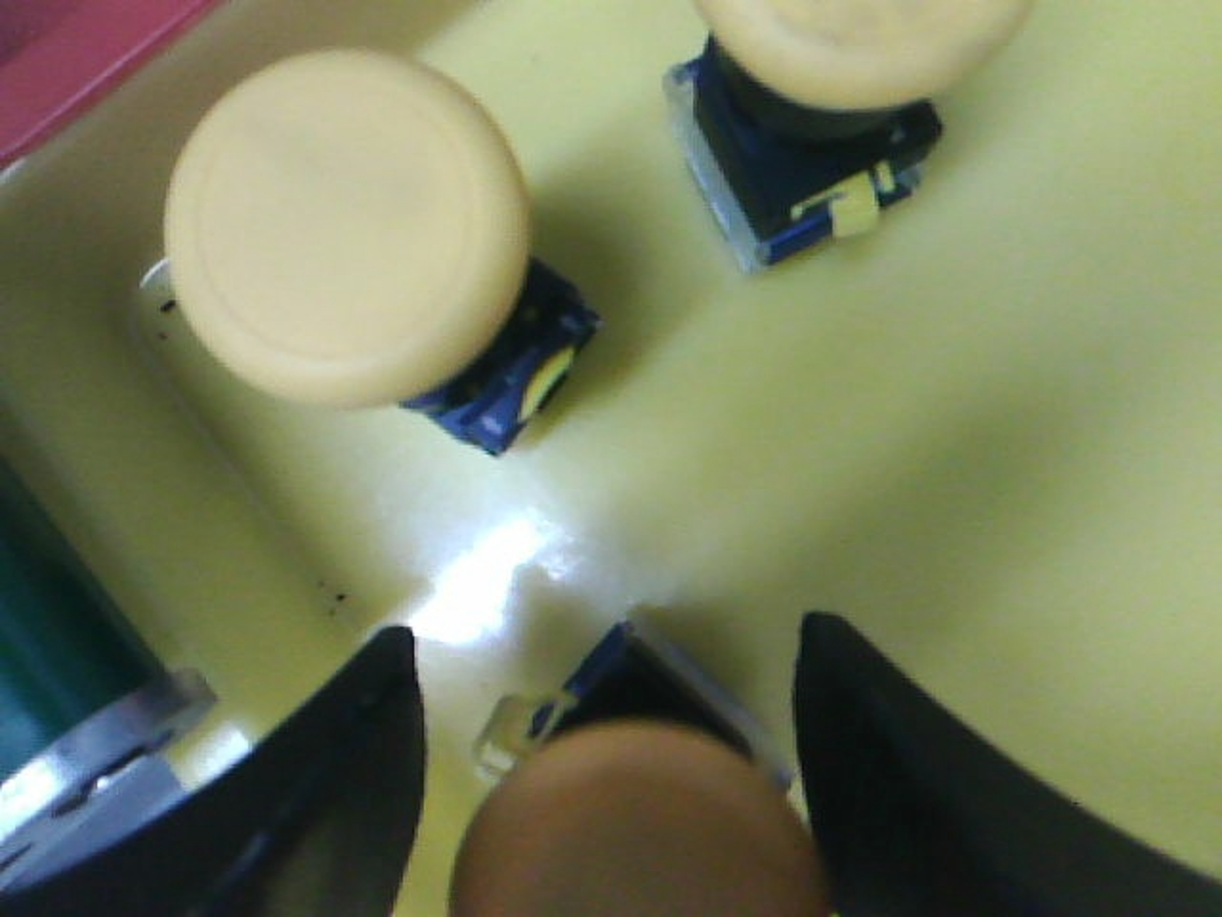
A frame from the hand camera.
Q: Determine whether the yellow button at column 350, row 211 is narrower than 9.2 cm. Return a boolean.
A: True
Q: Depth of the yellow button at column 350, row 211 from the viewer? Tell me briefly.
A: Estimated at 9.9 cm.
